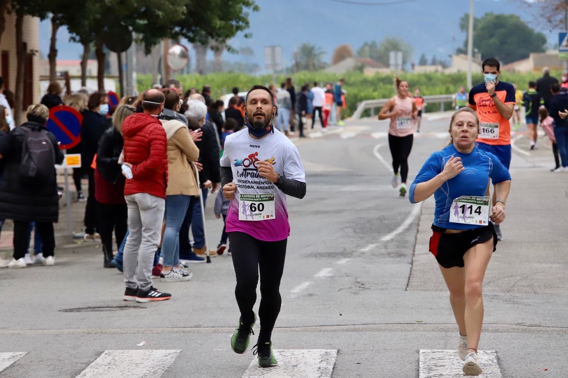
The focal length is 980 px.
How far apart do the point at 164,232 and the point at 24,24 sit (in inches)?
746

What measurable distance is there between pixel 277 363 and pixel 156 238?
2.89 metres

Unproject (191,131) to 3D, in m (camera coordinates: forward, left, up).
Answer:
(10.67, 1.01, 0.62)

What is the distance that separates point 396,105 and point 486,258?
1056 centimetres

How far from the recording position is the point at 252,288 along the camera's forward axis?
6.48 m

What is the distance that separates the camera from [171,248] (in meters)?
10.1

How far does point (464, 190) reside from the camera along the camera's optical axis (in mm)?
6211

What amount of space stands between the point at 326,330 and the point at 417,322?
2.43ft

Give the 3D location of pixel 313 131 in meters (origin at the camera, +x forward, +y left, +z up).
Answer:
(38.66, -1.15, 2.27)

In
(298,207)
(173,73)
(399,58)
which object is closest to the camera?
(298,207)

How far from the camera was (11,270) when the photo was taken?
37.7ft

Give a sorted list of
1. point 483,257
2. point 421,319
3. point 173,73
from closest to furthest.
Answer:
1. point 483,257
2. point 421,319
3. point 173,73

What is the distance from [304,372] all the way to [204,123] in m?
5.30

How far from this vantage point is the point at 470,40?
54.2 meters

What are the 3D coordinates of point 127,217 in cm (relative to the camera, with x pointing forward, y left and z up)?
(1097, 176, -32)

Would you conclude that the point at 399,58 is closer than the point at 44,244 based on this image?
No

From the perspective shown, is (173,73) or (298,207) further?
(173,73)

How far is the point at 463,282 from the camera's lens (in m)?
6.38

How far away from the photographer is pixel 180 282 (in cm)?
1021

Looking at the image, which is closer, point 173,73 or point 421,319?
point 421,319

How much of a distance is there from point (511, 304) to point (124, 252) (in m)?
3.62

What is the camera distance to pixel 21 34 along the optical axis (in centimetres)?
2228

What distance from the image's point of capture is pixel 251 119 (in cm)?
634
